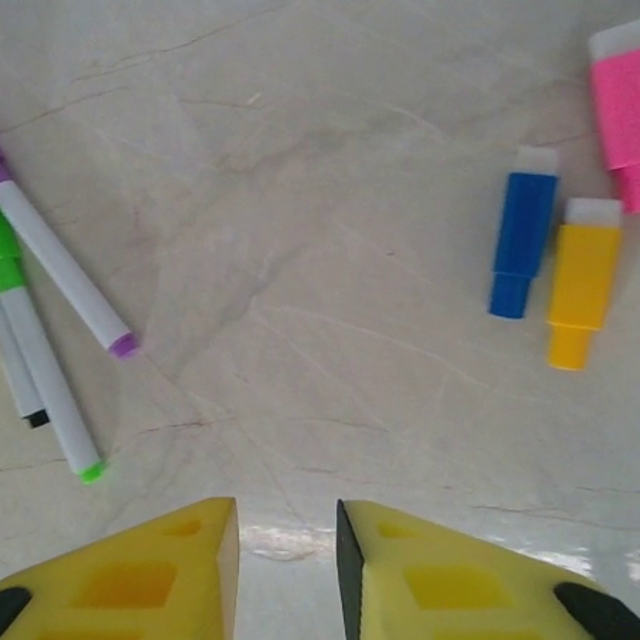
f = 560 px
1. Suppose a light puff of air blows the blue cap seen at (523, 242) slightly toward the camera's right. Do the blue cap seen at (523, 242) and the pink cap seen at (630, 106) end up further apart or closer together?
closer together
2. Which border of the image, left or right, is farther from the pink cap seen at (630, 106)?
left
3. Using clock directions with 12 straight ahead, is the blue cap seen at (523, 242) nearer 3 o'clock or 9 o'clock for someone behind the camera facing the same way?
3 o'clock
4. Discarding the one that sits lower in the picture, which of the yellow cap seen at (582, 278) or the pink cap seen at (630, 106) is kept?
the pink cap
